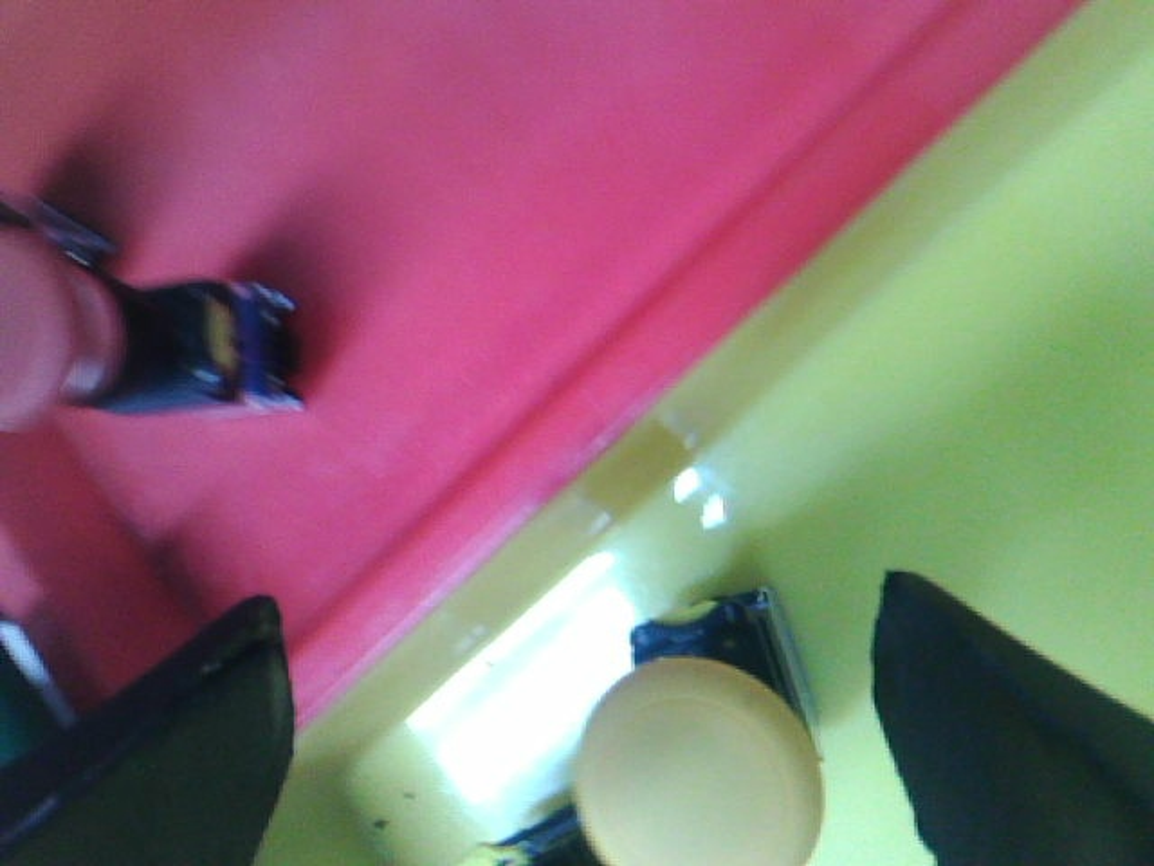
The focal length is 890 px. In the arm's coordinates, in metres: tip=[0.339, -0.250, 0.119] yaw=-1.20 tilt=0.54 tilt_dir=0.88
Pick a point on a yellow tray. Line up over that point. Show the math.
Yellow tray: at (938, 361)
Where the gripper would land: (709, 587)
Gap right in the image ≈ 0.052 m
Gap up in the image ≈ 0.049 m
Image right, in the arm's axes = (cos(yaw), sin(yaw)) = (cos(-1.20), sin(-1.20)) = (0.362, -0.932)
Image up, in the arm's axes = (-sin(yaw), cos(yaw)) = (0.932, 0.362)
Move = gap right * image right + gap up * image up = 0.052 * (0.362, -0.932) + 0.049 * (0.932, 0.362) = (0.064, -0.031) m
Goal = tip + move = (0.339, -0.250) + (0.064, -0.031) = (0.403, -0.281) m
Length of the move = sqrt(0.064^2 + (-0.031)^2) = 0.071 m
Lined up before moving (within 0.02 m)? 0.071 >= 0.02, so no
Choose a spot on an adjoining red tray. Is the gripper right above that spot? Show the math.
Adjoining red tray: at (471, 201)
Where the gripper would land: (709, 587)
Gap right in the image ≈ -0.054 m
Gap up in the image ≈ 0.097 m
Image right, in the arm's axes = (cos(yaw), sin(yaw)) = (cos(-1.20), sin(-1.20)) = (0.362, -0.932)
Image up, in the arm's axes = (-sin(yaw), cos(yaw)) = (0.932, 0.362)
Move = gap right * image right + gap up * image up = -0.054 * (0.362, -0.932) + 0.097 * (0.932, 0.362) = (0.071, 0.085) m
Goal = tip + move = (0.339, -0.250) + (0.071, 0.085) = (0.410, -0.165) m
Length of the move = sqrt(0.071^2 + 0.085^2) = 0.111 m
Lined up (within 0.02 m)? 0.111 >= 0.02, so no
